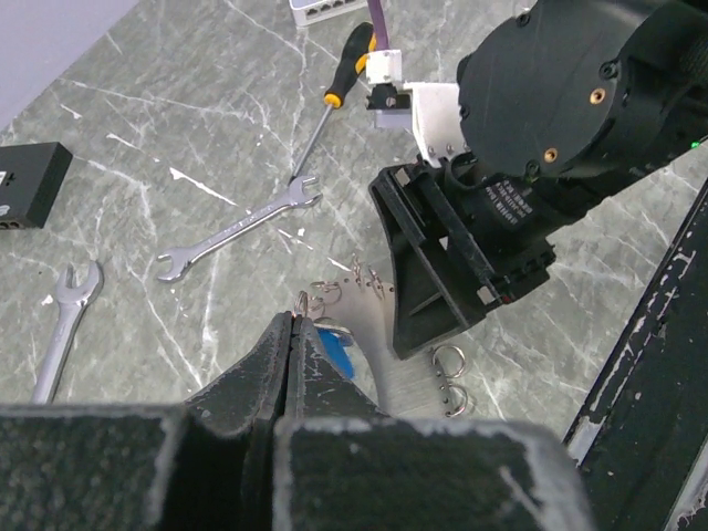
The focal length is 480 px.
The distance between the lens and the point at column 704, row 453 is thirty centimetres.
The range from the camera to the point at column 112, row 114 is fifty-five centimetres.
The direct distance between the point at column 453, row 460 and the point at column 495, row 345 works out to thirty-four centimetres.
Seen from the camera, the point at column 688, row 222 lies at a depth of thirty-seven centimetres.
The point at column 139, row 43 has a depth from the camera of sixty centimetres.
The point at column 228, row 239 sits forty-three centimetres from the camera.
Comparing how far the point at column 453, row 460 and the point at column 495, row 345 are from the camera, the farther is the point at column 495, row 345.
